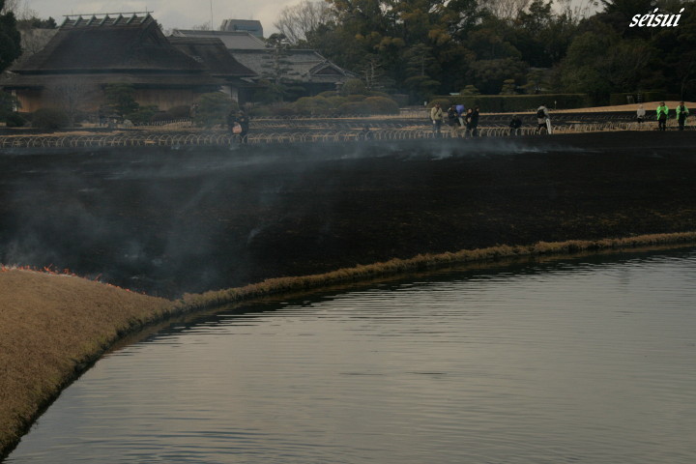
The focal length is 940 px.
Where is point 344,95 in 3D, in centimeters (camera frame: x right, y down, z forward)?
(-27, -1079, 7406)

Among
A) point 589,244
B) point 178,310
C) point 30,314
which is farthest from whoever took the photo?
point 589,244

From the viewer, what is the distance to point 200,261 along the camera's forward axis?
2102 cm

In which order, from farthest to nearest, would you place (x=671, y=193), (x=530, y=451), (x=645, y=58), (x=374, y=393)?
(x=645, y=58) > (x=671, y=193) > (x=374, y=393) > (x=530, y=451)

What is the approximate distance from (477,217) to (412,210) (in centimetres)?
187

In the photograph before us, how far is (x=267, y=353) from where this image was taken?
1431 centimetres

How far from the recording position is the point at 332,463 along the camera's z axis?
954cm

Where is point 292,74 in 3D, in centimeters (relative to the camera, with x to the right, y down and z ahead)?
(-464, -1311, 7831)

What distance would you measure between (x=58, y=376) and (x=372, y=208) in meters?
15.2

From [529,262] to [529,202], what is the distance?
621cm

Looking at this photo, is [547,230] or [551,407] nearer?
[551,407]

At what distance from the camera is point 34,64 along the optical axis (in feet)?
227

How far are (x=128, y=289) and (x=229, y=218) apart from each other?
6608mm

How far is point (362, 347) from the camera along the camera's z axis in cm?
1448

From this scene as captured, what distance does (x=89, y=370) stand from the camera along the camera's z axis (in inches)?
537

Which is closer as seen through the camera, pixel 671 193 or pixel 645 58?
pixel 671 193

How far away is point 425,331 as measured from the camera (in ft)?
50.9

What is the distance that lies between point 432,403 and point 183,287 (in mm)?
9022

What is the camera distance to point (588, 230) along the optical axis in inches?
1046

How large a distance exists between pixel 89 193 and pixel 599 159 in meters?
20.7

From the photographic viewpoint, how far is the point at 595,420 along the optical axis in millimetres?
10719

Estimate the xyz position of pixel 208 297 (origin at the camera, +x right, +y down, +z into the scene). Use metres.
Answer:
(-2.76, 1.29, 18.53)

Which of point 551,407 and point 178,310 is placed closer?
point 551,407
